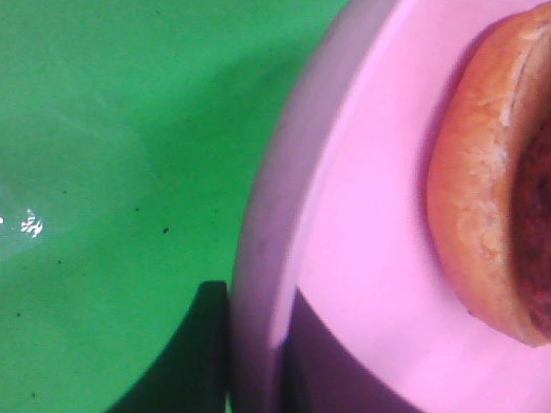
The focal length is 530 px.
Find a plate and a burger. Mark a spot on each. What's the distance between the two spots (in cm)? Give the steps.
Plate: at (361, 263), depth ≈ 13.9 cm
Burger: at (488, 220), depth ≈ 13.6 cm
Gap in the image plane ≈ 3.3 cm
Depth gap = 13.9 − 13.6 = 0.3 cm
Total distance = √(gap in the image plane² + depth gap²) = √(3.3² + 0.3²) = 3.3 cm
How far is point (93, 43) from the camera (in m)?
0.24
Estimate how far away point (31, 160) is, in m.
0.24
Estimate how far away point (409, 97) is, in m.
0.14
